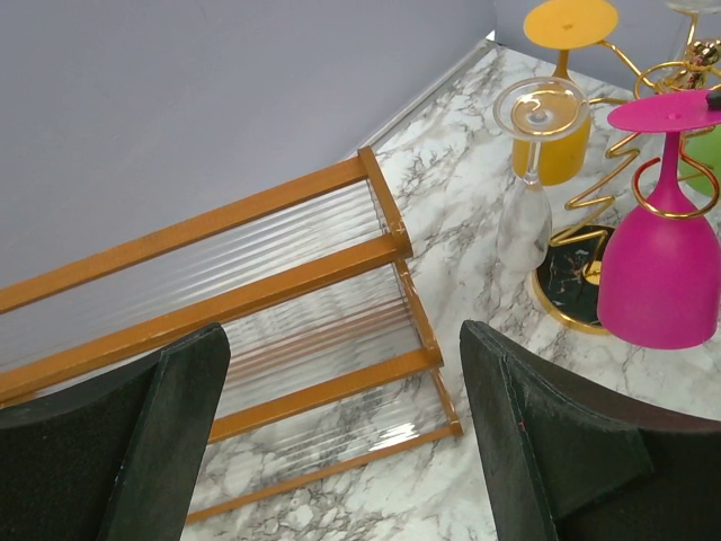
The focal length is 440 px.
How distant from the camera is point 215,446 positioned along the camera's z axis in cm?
57.5

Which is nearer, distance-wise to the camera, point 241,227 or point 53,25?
point 241,227

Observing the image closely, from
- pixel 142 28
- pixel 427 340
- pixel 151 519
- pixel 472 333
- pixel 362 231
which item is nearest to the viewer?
pixel 151 519

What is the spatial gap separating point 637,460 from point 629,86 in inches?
34.82

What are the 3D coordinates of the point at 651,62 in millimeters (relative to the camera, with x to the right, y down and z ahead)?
(470, -350, 714)

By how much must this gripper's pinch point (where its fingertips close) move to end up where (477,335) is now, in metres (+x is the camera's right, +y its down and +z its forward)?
(0.041, -0.001, -0.018)

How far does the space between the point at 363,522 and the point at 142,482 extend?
469 mm

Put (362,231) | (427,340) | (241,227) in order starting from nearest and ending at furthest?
(362,231), (241,227), (427,340)

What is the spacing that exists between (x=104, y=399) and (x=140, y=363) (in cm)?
2.2

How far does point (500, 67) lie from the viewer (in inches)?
32.59

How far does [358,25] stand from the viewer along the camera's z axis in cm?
66.2

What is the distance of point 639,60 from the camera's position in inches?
28.59

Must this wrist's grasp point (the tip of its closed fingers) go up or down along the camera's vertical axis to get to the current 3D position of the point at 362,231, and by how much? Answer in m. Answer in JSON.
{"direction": "up", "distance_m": 0.053}

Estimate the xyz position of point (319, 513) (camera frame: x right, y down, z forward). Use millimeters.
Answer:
(-53, 275, 509)

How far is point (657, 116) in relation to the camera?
0.28 metres

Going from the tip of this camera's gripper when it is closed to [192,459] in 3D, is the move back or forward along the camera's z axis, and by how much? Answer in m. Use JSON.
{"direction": "back", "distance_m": 0.033}

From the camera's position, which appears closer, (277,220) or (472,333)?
(472,333)

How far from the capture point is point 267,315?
649 mm

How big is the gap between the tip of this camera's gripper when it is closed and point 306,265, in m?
0.19

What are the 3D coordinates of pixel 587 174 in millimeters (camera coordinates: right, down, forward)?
(338, -155, 665)

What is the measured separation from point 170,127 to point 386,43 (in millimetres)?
380

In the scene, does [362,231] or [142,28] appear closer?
[362,231]

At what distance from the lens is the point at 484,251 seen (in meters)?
0.64

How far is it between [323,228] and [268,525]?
1.229ft

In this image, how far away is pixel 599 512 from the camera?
0.07 metres

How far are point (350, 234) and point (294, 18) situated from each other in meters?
0.40

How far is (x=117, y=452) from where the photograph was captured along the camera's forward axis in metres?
0.08
